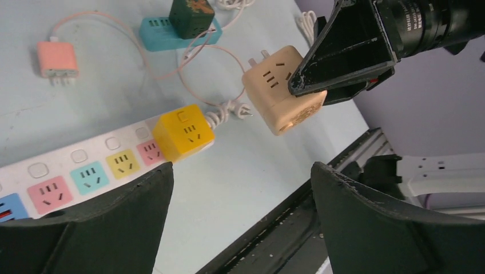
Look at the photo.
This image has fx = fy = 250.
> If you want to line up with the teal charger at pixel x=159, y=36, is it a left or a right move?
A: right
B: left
B: left
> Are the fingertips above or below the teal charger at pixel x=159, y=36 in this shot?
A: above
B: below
B: below
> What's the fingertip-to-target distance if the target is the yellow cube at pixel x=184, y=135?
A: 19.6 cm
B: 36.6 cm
A: 19.6 cm
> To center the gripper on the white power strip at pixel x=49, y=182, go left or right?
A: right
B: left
B: left
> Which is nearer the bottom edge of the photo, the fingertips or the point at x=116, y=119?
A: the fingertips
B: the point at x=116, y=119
A: the fingertips
